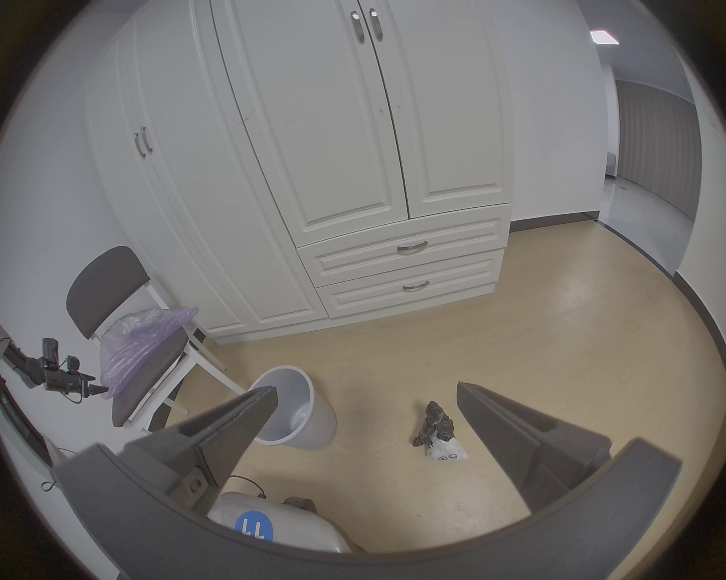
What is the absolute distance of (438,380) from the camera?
626mm

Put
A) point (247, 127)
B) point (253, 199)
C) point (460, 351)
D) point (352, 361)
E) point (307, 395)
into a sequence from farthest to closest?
point (352, 361)
point (460, 351)
point (307, 395)
point (253, 199)
point (247, 127)

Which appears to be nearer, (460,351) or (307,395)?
(307,395)

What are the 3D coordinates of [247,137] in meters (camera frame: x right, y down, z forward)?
(-0.330, -0.439, 0.422)

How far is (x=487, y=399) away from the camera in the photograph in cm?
6.8

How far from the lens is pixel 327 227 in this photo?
62.1cm

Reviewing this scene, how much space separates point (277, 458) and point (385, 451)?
14.91 inches

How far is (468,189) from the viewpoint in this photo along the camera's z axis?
0.55 meters

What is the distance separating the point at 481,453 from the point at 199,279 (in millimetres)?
1221

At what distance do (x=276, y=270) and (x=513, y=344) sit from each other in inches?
37.93

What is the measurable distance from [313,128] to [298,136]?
0.05 metres

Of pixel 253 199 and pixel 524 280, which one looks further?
pixel 524 280

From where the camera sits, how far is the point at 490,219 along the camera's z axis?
61.1 cm

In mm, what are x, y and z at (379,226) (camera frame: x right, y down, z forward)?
(54, -209, 625)

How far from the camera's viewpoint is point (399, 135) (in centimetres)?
45.4

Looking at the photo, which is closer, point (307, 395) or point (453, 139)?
point (453, 139)

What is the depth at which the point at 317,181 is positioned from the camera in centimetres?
52.8

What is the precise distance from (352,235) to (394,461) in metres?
0.72

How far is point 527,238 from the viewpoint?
1118 mm

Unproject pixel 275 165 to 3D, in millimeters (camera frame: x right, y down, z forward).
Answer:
(-255, -365, 484)

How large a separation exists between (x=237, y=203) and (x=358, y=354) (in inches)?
28.36

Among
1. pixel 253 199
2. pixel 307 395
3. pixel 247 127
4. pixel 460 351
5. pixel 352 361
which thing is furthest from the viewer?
pixel 352 361

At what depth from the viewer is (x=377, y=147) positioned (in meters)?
0.48
